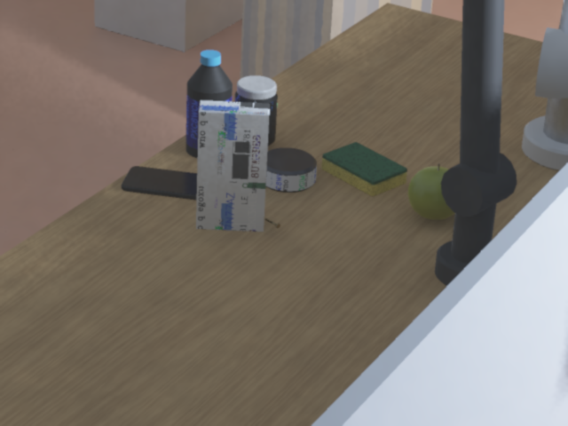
What's the range from the camera to pixel [372, 167]?
About 2.32 metres.
Give the depth of the sponge at [364, 169] relative to the camera.
About 2.31 metres.
Is it pixel [338, 51] or the can at [290, 169] that's farther from the camera?
Pixel [338, 51].
Distance of pixel [553, 92] from the lens?
About 2.36 metres.
depth of the box at [232, 165]
About 2.14 metres.
